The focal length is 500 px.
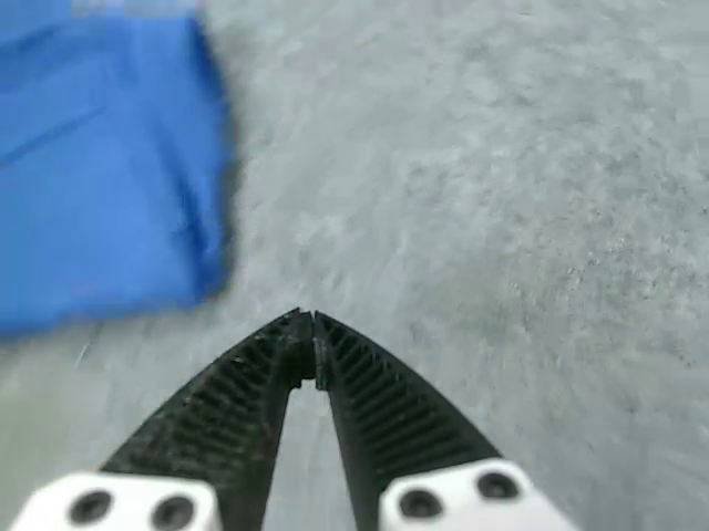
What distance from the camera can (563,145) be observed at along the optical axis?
231 millimetres

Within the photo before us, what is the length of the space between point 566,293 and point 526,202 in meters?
0.044

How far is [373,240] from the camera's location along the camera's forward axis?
0.219 meters

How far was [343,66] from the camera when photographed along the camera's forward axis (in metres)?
0.228

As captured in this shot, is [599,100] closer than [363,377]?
No

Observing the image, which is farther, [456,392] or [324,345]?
[456,392]

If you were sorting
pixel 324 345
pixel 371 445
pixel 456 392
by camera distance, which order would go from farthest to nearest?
pixel 456 392 → pixel 324 345 → pixel 371 445

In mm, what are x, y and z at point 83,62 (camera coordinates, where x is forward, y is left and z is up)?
(214, 112, 83)

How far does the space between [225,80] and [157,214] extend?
0.069 meters

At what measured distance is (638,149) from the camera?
234mm

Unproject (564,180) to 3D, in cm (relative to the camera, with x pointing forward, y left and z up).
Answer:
(22.9, -9.8, 3.5)

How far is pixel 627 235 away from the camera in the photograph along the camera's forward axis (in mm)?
228

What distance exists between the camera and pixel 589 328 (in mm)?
221

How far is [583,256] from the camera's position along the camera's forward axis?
225mm

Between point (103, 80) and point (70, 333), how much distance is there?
106 millimetres

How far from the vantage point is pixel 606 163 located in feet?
0.762

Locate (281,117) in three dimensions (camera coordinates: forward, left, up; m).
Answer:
(0.223, 0.029, 0.062)

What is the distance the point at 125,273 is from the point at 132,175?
4.0cm

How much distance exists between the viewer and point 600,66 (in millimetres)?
238

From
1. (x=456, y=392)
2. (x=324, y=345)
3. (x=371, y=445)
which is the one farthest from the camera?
(x=456, y=392)

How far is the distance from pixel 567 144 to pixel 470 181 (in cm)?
5.0

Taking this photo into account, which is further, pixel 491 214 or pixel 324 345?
pixel 491 214

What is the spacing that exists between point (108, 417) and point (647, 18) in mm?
304
